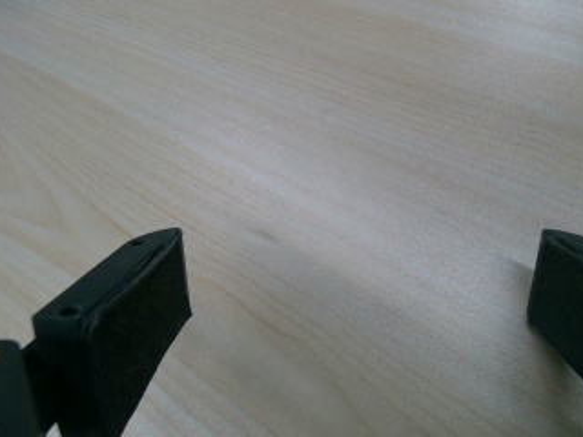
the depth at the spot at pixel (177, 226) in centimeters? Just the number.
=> 13.5
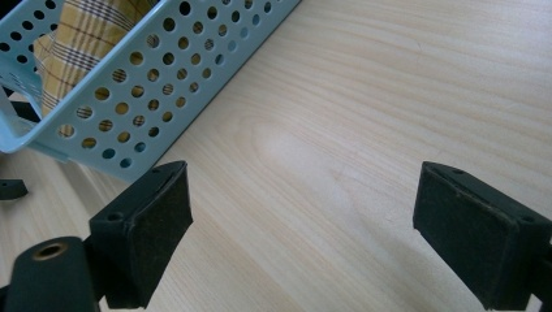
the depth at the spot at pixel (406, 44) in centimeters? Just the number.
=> 19.3
